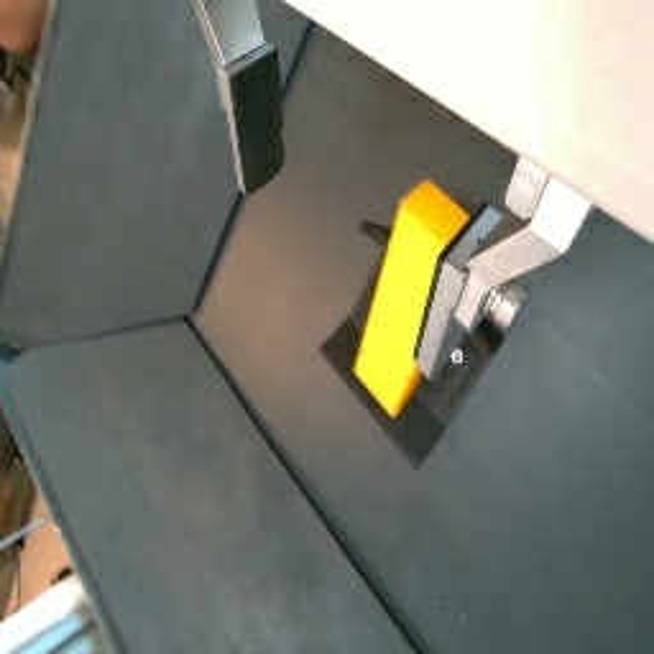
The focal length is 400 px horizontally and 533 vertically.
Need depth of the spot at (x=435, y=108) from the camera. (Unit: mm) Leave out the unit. 346
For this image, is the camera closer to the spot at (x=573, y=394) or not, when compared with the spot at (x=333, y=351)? yes
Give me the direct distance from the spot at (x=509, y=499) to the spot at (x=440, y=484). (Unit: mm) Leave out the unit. 58
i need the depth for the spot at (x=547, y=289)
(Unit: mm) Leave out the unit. 312
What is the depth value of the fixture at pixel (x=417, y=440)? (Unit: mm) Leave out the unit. 345
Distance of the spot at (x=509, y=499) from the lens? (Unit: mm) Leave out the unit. 336
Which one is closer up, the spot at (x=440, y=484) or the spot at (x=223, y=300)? spot at (x=440, y=484)
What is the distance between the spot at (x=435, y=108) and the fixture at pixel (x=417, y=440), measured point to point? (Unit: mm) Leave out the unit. 218
